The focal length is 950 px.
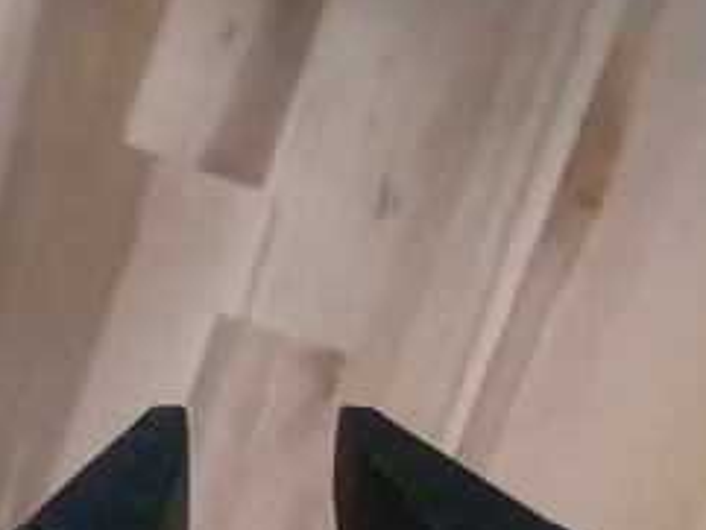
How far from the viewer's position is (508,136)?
306 millimetres

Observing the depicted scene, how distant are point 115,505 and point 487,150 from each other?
244mm

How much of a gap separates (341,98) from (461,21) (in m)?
0.043

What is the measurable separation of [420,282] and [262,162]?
0.204ft

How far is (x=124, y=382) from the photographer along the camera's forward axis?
0.935 ft

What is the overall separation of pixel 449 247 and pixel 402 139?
0.121 feet

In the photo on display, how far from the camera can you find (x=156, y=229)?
0.929 ft

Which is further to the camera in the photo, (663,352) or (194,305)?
(663,352)

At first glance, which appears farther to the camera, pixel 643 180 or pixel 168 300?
pixel 643 180

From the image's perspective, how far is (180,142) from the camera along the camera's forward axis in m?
0.282

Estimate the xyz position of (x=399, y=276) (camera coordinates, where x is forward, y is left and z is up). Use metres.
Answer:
(0.303, -0.013, -0.004)

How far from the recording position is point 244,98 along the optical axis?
0.938 feet

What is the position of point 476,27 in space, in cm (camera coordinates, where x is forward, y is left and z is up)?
(30.1, -3.6, 7.2)

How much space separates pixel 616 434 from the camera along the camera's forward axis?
0.325 meters

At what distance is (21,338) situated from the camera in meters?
0.276

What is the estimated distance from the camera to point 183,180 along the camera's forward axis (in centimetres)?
28.4

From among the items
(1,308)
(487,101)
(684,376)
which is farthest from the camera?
(684,376)

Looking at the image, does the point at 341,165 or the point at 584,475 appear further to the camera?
the point at 584,475

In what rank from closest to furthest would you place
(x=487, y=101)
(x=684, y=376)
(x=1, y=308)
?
1. (x=1, y=308)
2. (x=487, y=101)
3. (x=684, y=376)

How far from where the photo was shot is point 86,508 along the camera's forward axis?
0.246 feet

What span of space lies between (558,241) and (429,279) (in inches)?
1.68

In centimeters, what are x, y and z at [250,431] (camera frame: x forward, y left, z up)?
(29.6, 3.3, -5.2)

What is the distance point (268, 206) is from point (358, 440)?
199 mm
